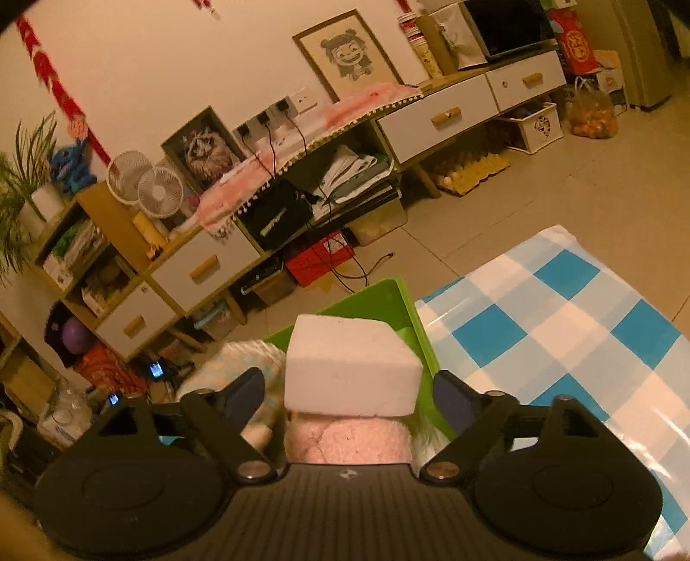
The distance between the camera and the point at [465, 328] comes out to 29.8 cm.
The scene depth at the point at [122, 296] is 97.5 cm.
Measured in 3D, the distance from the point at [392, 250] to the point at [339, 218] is 20.7 cm.
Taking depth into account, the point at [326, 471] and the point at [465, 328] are 26.9 cm apart.
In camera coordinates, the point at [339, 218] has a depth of 105.2 cm.
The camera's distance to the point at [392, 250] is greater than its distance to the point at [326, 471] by 98.4 cm.
